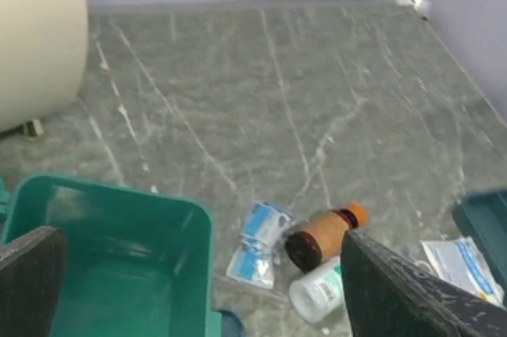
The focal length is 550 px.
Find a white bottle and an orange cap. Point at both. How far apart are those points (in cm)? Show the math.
White bottle: at (317, 293), depth ≈ 53.2 cm
Orange cap: at (354, 210), depth ≈ 61.6 cm
Gap across the image ≈ 9.5 cm
Depth gap = 61.6 − 53.2 = 8.4 cm
Distance = √(gap across the image² + depth gap²) = √(9.5² + 8.4²) = 12.7 cm
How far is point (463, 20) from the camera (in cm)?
97.1
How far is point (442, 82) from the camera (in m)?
0.88
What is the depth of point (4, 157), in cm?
55.9
